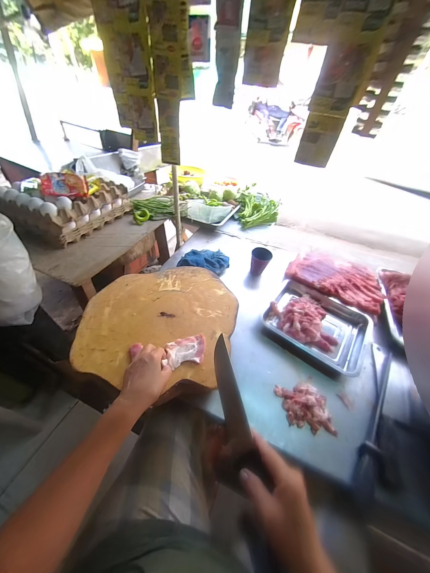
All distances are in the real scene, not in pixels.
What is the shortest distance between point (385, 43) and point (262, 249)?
0.536m

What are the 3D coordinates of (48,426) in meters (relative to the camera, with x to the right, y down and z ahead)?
(-0.801, 0.673, 0.969)

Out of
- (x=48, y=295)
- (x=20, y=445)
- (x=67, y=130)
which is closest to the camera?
(x=20, y=445)

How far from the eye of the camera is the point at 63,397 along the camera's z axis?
3.385 feet

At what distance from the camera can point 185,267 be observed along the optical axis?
2.258ft

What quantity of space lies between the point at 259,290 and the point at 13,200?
0.859m

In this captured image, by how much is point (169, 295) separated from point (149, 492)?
1.401 ft

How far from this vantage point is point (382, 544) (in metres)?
0.573

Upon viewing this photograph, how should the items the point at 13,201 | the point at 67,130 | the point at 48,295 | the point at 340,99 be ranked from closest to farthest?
the point at 340,99 → the point at 13,201 → the point at 48,295 → the point at 67,130

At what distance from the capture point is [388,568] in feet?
1.814

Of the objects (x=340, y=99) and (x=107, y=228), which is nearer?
(x=340, y=99)

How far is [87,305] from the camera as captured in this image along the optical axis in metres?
0.533

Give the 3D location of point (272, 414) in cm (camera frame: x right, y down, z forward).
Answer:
(14.1, 31.7, 49.7)

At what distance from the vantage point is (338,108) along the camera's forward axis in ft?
1.497

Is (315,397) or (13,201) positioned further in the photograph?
(13,201)

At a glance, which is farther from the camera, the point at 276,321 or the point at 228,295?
the point at 276,321

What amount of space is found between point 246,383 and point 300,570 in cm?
32.3

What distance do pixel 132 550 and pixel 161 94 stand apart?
96.3 cm

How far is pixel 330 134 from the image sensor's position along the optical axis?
495mm

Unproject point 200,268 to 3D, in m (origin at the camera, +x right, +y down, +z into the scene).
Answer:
(-0.051, -0.061, 0.697)

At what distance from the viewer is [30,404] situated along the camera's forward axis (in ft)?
3.400

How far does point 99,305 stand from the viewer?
21.26 inches

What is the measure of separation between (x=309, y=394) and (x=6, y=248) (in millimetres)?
807
